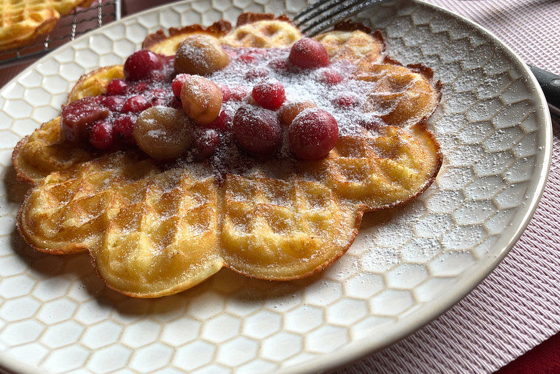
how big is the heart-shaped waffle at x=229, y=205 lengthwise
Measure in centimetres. 15.2 cm.
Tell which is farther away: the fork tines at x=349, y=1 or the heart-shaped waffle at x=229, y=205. The fork tines, by depth.
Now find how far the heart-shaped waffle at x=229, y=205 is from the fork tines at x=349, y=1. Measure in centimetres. Approximately 13.6 cm.
